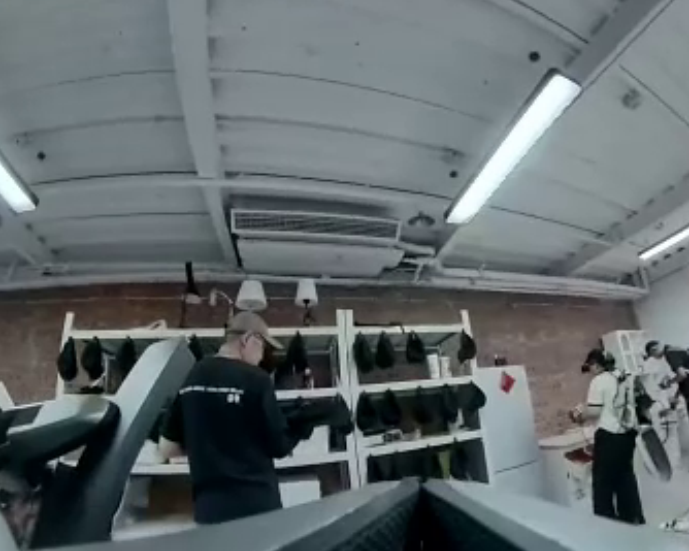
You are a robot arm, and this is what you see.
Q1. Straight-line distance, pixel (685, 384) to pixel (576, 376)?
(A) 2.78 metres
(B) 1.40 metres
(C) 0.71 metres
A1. (B)

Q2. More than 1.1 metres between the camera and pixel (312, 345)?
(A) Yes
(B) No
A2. (A)

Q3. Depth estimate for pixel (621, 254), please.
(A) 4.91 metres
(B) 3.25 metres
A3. (B)

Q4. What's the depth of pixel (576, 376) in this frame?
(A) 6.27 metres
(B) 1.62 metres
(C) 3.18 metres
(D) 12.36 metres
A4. (C)

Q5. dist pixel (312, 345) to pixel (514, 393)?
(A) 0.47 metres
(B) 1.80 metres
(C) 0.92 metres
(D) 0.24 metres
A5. (B)

